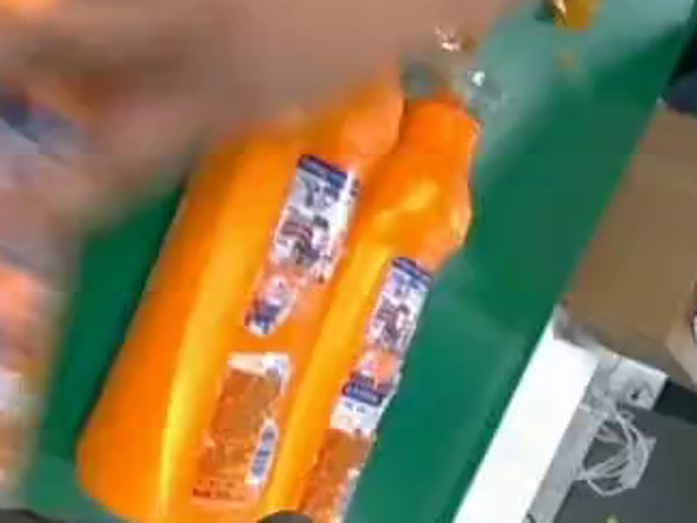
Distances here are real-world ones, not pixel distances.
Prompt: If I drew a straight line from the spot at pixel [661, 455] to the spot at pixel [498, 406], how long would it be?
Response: 313 mm

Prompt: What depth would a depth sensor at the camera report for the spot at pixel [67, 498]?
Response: 438 mm

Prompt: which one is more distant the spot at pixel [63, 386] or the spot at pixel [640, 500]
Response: the spot at pixel [640, 500]

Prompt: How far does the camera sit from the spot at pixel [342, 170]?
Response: 427 mm

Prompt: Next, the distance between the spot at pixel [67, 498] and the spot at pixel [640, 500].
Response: 767 mm

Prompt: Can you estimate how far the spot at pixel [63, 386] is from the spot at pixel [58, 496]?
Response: 56 mm

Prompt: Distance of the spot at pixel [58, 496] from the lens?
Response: 432 mm

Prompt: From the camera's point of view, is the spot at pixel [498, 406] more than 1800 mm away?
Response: no

